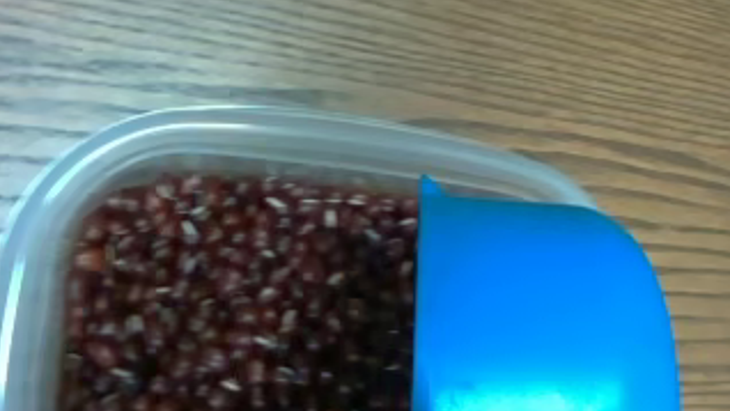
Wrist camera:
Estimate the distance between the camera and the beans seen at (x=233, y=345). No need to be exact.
20 centimetres
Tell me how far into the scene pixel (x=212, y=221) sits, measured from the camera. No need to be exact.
20 centimetres
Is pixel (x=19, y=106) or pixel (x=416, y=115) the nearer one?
pixel (x=19, y=106)
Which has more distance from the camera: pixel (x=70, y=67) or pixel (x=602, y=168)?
pixel (x=602, y=168)
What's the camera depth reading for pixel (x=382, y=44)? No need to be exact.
26 centimetres
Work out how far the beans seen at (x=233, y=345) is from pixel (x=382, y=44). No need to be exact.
12 centimetres
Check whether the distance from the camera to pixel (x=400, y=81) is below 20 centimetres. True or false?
false
